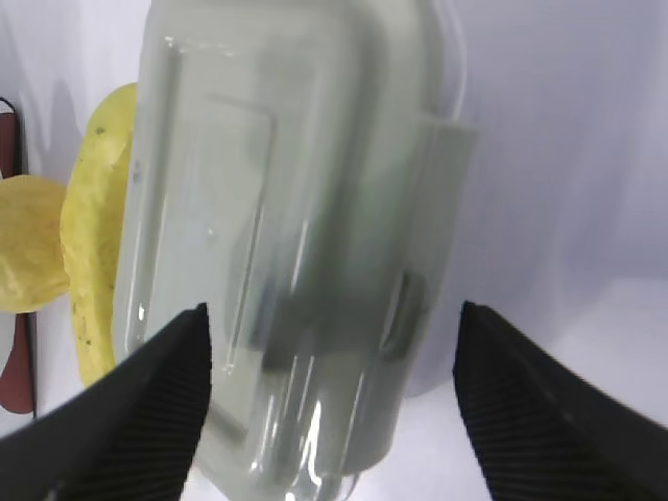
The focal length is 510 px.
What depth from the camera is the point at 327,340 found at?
113 mm

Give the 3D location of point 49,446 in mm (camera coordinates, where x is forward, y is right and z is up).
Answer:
(67, -37, -28)

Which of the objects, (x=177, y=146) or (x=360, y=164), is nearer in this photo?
(x=360, y=164)

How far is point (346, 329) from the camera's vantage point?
0.369 ft

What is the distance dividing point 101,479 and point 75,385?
0.304 meters

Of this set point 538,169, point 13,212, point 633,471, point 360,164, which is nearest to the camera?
point 633,471

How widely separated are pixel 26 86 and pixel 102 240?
0.591ft

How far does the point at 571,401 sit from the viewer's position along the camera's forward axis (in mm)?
79

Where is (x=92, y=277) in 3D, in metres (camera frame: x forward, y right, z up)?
(0.231, -0.109, -0.021)

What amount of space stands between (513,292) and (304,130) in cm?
8.0

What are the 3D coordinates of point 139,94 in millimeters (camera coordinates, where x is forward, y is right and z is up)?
(153, -59, 41)

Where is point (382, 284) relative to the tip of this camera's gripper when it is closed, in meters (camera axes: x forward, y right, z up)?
(-0.011, 0.011, 0.014)

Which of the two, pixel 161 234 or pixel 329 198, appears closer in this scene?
pixel 329 198

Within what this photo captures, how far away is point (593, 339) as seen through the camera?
13.6cm

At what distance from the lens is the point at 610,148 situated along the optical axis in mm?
131

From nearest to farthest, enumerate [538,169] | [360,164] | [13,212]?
[360,164], [538,169], [13,212]

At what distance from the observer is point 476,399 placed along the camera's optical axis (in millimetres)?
107

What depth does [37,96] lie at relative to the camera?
1.095 ft

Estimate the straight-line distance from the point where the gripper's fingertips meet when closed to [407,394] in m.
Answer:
0.065

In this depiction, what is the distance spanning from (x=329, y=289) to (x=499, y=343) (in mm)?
36

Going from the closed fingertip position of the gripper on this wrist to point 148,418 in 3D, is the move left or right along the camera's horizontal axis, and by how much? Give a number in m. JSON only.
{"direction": "left", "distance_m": 0.029}

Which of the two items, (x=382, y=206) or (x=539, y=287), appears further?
(x=539, y=287)

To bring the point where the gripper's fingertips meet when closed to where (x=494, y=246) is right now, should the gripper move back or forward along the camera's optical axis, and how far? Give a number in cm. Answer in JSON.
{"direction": "forward", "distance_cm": 3.1}

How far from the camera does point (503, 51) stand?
0.480 ft

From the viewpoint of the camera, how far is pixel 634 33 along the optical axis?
4.94 inches

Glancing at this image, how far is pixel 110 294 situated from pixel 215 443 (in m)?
0.117

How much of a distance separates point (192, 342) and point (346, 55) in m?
0.066
